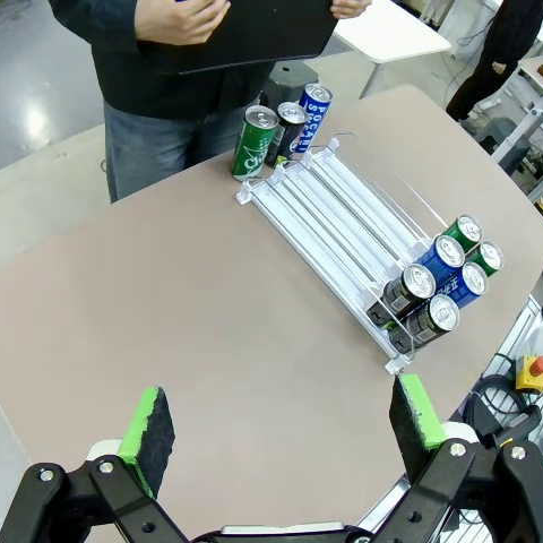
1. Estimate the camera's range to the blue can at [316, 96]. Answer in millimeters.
646 mm
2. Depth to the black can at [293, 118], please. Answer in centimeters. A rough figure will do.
64 cm
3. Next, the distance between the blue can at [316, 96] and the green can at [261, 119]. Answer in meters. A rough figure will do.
0.13 m
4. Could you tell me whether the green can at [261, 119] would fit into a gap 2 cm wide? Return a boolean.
false
